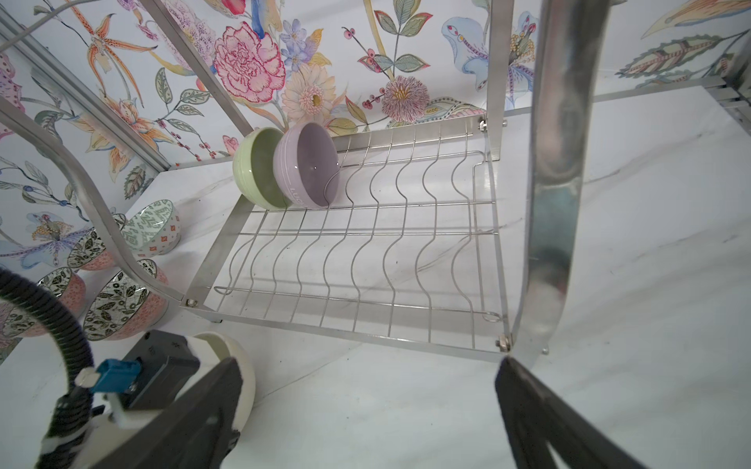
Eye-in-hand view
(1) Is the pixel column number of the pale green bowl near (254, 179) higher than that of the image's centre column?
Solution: no
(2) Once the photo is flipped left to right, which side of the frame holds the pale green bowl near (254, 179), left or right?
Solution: right
